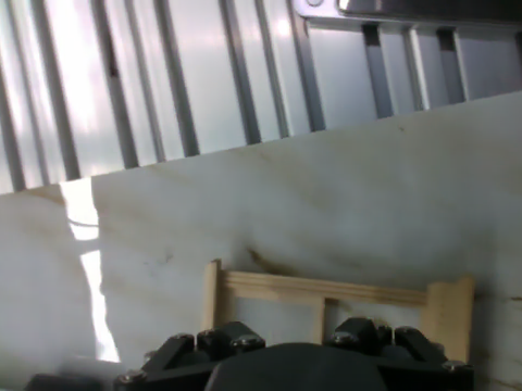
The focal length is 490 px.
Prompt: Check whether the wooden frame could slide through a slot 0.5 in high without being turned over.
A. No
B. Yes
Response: A

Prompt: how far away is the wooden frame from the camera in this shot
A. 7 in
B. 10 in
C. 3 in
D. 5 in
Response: B

